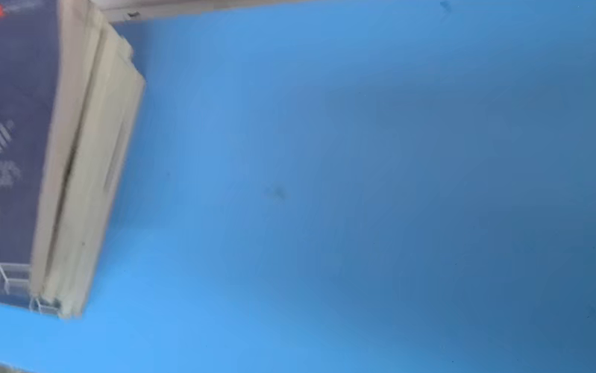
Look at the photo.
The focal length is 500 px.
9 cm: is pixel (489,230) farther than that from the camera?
Yes.
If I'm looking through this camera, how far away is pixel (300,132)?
24.8 cm.
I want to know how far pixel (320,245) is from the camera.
22.5 cm.
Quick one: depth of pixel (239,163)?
24.7 cm.
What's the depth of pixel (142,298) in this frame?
22.9 cm.
